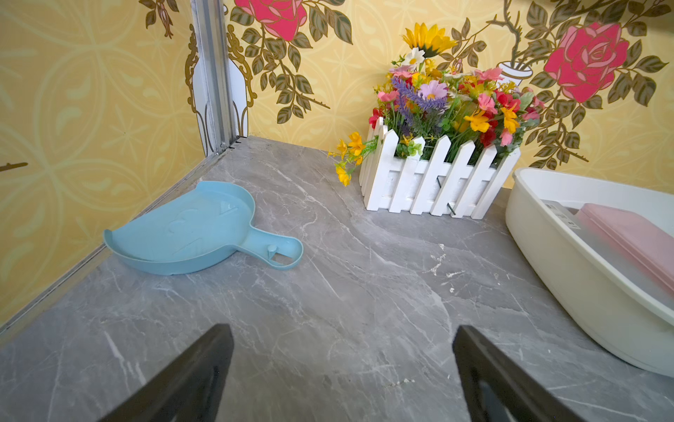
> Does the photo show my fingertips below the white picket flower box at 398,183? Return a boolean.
true
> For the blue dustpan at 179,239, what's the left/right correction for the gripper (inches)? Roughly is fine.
7 inches left
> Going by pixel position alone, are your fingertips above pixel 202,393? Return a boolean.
true
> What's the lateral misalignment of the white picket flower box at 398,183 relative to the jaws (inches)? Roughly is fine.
3 inches right
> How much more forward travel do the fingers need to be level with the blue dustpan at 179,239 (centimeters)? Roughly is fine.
16 centimeters
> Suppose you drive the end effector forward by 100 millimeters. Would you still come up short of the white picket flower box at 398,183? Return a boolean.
true
